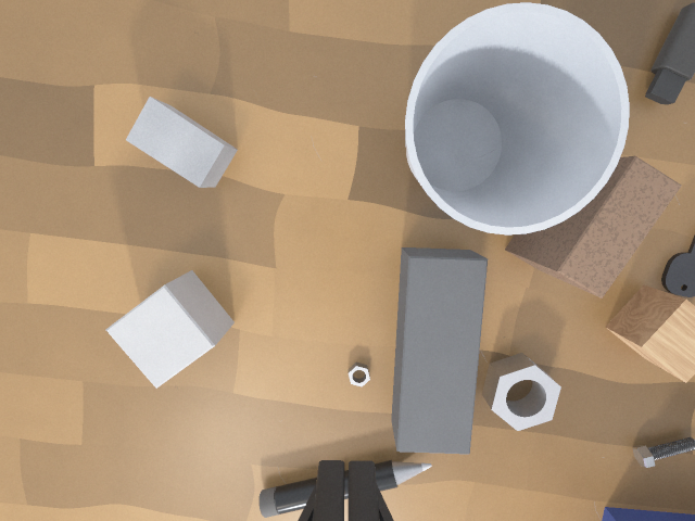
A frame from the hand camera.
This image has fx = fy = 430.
Query: How far off is the cup at (517, 118) from whoever took this picture?
Result: 23.3 centimetres.
Query: What is the depth value of point (341, 377)?
Result: 28.6 centimetres.
Query: How far is the box at (601, 229) from where the picture was taken?
Result: 19.8 centimetres.
Query: Camera distance of the nut at (361, 380)?
Result: 28.3 centimetres.
